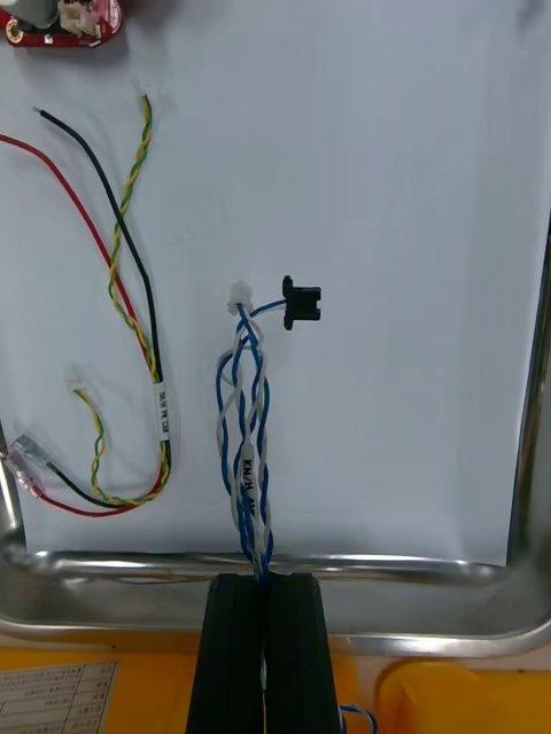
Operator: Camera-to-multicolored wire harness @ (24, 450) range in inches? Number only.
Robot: 7.6
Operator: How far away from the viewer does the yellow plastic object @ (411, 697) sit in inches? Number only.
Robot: 8.2
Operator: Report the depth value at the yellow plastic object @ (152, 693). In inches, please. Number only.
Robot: 8.2
